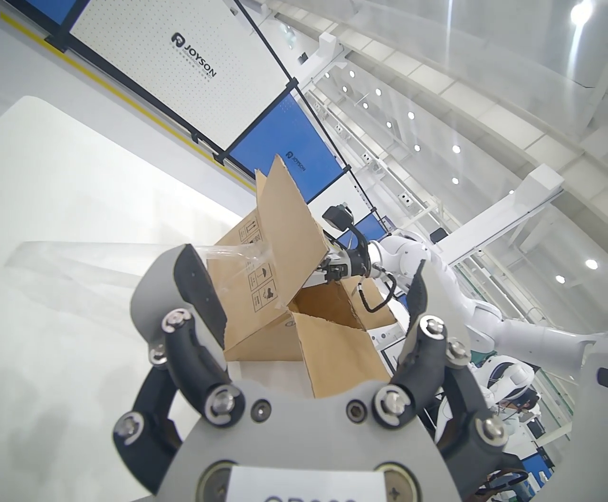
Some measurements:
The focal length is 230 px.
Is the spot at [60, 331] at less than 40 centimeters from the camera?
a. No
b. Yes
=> b.
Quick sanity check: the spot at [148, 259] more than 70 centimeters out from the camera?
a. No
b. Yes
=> a.
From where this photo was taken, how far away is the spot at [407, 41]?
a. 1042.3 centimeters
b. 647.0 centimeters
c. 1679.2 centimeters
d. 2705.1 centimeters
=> b.
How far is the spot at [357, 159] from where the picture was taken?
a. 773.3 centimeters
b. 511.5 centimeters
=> a.
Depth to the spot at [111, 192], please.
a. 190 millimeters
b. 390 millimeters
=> b.
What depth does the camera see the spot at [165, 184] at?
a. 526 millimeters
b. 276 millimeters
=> a.
